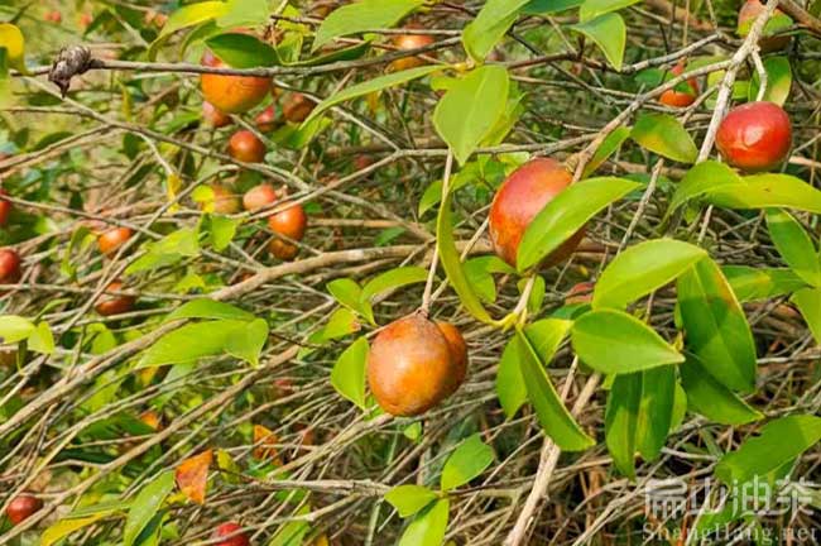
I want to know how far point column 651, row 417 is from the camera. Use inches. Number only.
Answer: 24.1
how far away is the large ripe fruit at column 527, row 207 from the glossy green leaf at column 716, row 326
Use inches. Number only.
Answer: 3.4
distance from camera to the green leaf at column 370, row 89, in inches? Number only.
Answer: 23.8
